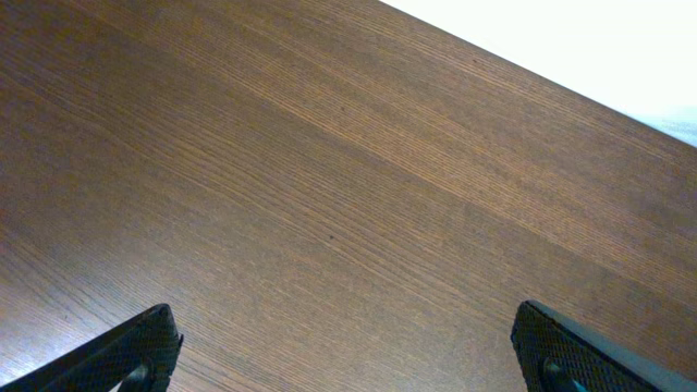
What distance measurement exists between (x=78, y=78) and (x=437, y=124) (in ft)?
1.23

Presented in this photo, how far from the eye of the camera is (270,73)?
36.5 centimetres

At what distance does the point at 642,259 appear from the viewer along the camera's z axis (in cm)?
34.0

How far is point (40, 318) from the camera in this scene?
34.0 centimetres

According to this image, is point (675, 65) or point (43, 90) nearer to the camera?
point (675, 65)

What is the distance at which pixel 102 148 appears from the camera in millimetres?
357

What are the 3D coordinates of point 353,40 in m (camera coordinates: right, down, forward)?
(0.004, -0.163, 0.368)

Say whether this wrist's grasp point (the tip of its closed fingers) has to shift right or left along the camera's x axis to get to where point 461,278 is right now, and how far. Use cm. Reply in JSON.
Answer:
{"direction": "right", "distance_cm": 10.9}

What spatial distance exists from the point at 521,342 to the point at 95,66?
1.474 ft

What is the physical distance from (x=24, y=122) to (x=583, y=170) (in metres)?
0.57

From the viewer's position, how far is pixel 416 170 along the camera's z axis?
35.4 cm

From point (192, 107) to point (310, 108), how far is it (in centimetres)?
12.2

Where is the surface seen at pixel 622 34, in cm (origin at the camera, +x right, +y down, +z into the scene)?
(21.5, -12.8, 27.5)

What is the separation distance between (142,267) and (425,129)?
1.025 feet

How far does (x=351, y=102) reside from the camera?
14.23 inches

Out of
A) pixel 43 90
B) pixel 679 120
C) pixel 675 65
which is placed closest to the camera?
pixel 675 65

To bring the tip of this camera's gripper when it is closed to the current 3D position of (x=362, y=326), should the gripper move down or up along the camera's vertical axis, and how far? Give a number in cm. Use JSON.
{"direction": "down", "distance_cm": 9.0}

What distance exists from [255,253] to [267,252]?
1.2 cm

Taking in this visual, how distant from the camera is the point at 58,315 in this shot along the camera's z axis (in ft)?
1.12

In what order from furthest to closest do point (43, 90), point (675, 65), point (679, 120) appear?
point (43, 90) > point (679, 120) > point (675, 65)

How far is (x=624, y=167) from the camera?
351 millimetres

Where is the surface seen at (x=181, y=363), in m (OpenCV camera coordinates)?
(-0.161, 0.159, 0.335)

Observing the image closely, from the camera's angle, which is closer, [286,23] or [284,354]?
[284,354]

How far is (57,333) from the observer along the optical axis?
1.111 ft

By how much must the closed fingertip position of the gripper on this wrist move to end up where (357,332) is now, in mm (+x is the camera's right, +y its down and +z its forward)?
(9, 96, 242)

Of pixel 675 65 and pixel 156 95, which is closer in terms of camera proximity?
pixel 675 65

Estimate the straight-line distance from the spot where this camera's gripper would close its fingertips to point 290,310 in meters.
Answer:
0.26
